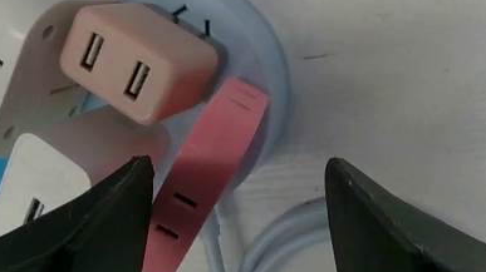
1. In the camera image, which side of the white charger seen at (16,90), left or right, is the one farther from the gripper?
Left.
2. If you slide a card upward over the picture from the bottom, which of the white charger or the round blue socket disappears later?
The round blue socket.
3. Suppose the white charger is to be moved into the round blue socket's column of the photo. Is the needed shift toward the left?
No.
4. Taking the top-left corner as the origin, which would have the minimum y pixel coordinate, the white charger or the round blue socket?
The round blue socket.
